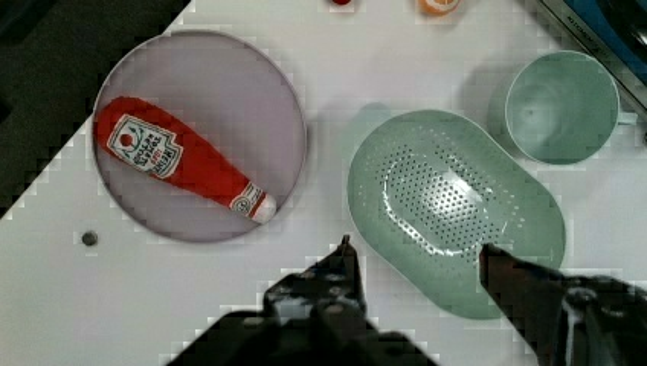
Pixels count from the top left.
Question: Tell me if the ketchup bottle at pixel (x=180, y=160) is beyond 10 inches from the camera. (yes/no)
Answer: yes

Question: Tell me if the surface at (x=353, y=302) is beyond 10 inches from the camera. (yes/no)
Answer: no

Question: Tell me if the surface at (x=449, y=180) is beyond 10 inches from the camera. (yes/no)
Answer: yes

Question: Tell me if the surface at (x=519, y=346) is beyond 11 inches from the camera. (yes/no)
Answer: yes

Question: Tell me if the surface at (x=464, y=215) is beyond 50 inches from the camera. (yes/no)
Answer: no

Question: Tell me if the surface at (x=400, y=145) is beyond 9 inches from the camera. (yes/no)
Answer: yes

